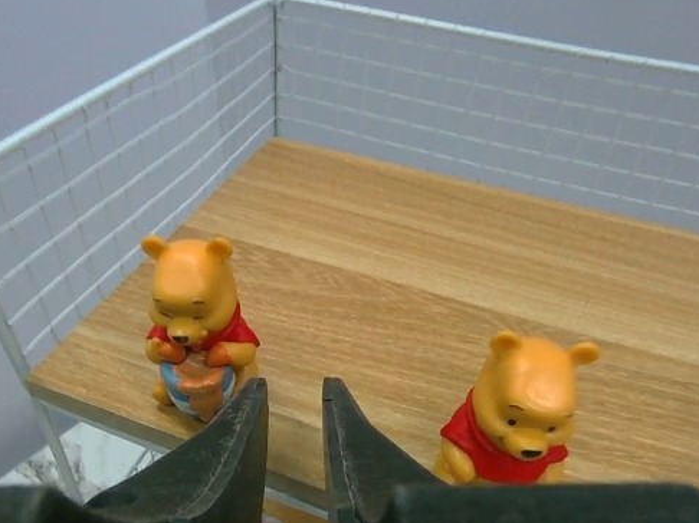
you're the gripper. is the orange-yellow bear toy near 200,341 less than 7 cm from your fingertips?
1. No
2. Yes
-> 2
